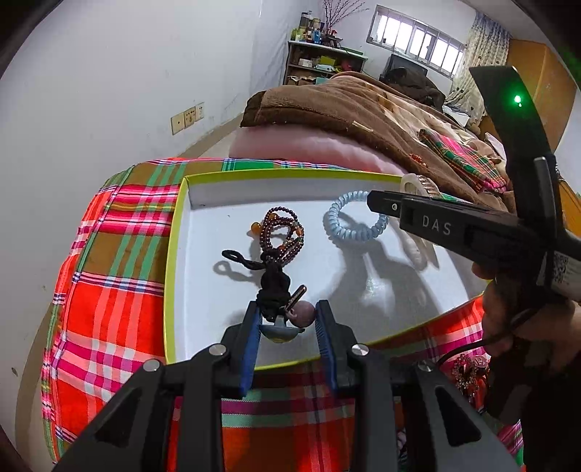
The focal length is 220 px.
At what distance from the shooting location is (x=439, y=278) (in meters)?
0.179

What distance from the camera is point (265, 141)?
1.196 feet

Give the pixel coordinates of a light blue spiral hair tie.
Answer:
(354, 225)

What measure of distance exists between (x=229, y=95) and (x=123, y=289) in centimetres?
139.5

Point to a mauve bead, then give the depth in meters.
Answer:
[301,314], 0.112 meters

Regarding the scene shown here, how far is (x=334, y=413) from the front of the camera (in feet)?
0.351

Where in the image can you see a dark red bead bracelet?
[283, 232]

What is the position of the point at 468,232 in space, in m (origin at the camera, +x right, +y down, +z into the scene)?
(0.073, -0.007, 0.068)

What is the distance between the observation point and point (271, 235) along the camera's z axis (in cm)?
18.1

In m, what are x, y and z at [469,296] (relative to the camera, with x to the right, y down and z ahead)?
(0.190, 0.048, 0.171)

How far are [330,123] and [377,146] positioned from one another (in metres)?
0.093

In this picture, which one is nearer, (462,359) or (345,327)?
(345,327)

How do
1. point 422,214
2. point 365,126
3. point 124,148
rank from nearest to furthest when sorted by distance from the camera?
point 422,214, point 365,126, point 124,148

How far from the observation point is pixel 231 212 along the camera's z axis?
191 mm

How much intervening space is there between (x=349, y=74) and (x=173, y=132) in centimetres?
119.5

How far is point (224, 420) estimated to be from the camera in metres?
0.096

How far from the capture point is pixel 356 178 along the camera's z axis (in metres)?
0.209

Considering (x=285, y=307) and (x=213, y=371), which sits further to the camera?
(x=285, y=307)

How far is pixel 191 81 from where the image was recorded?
75.3cm

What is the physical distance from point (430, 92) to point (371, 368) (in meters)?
2.441
